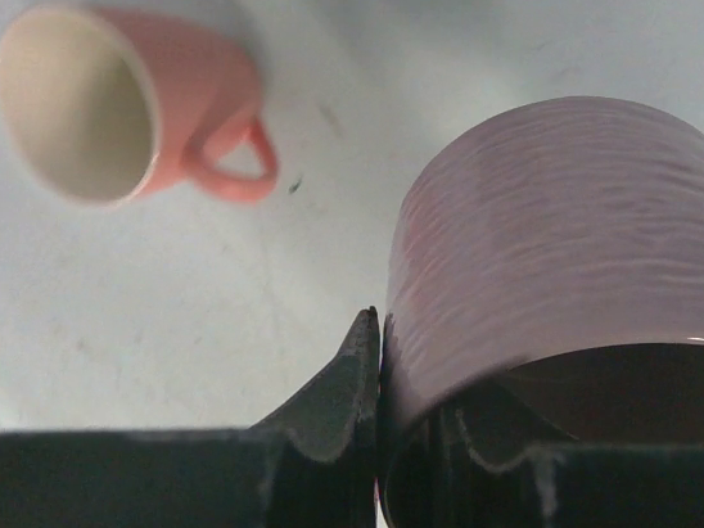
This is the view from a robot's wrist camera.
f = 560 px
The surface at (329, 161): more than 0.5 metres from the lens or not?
No.
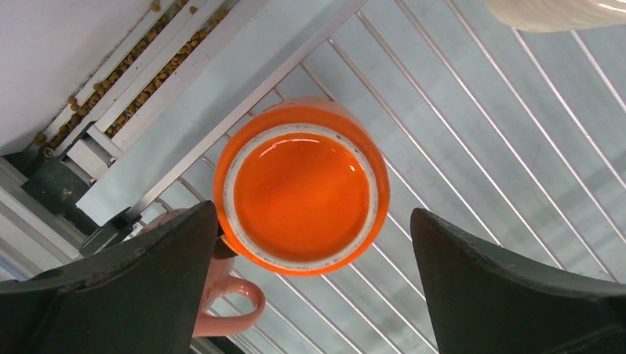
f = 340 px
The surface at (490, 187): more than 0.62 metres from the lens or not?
No.
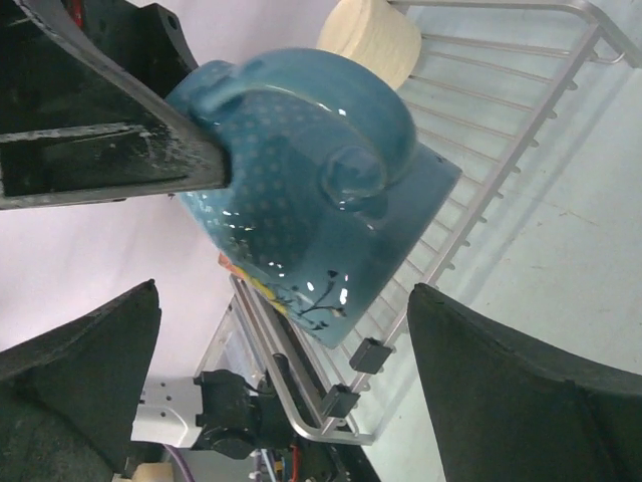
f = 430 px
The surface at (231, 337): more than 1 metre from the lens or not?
No.
